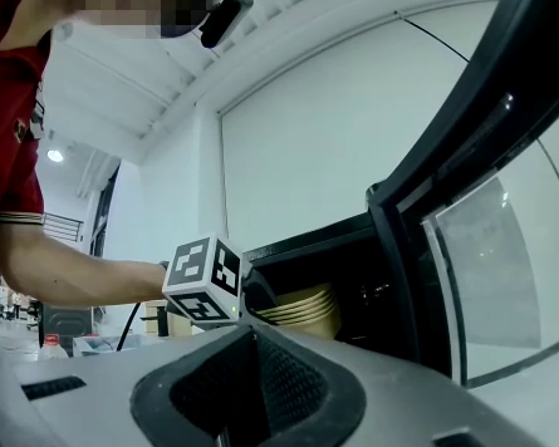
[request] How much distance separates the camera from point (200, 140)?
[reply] about 4.3 ft
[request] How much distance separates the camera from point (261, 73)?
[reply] about 4.5 ft
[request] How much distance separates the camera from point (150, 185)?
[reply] about 5.4 ft
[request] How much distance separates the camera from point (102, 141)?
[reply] about 5.1 ft
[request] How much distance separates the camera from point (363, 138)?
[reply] about 3.0 ft
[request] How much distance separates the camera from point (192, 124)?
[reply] about 4.8 ft
